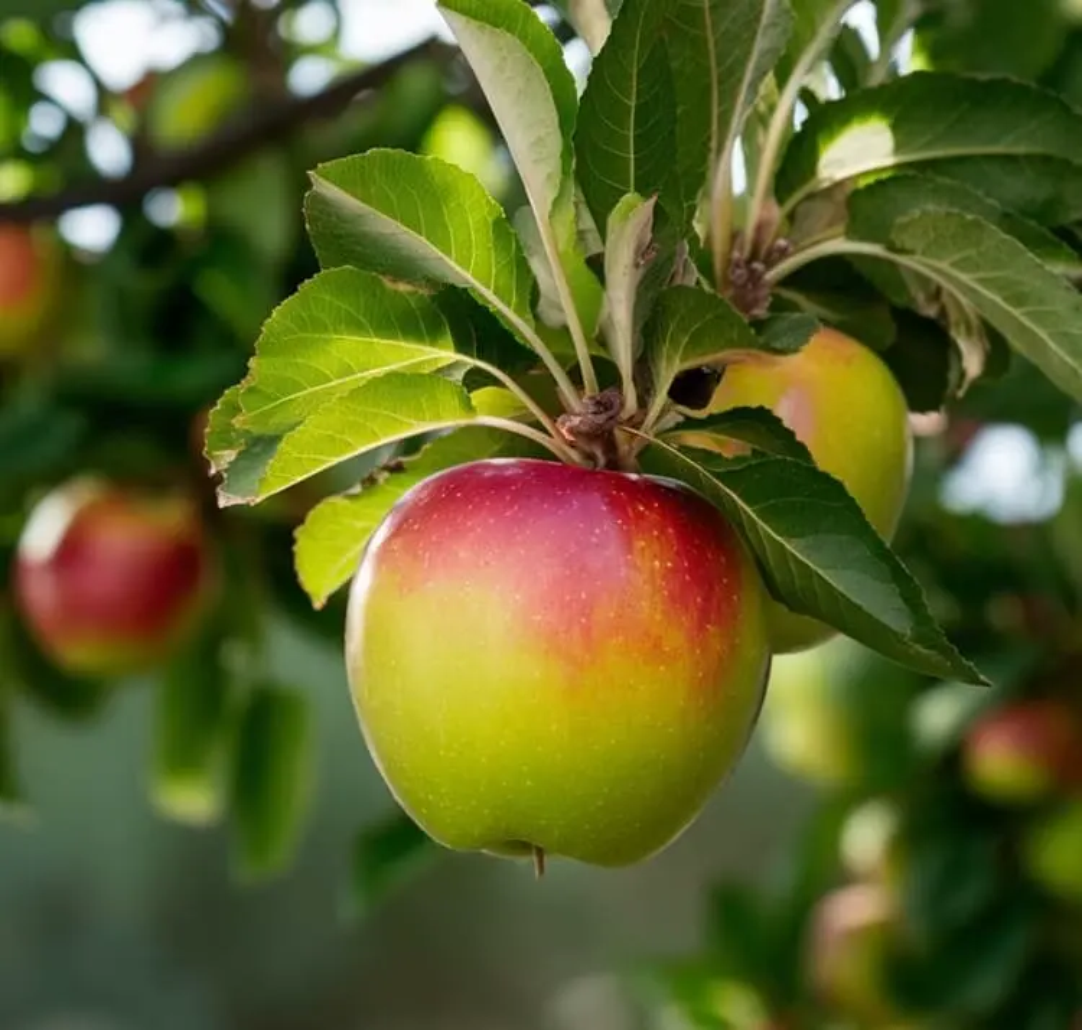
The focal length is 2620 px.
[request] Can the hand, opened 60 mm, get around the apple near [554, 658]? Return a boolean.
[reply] False
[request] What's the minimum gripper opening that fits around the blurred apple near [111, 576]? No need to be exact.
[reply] 77 mm
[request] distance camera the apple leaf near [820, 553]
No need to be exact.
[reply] 460 mm
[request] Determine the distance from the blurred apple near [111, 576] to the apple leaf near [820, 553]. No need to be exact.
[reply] 584 mm
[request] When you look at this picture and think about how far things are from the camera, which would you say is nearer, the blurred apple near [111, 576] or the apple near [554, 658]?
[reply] The apple
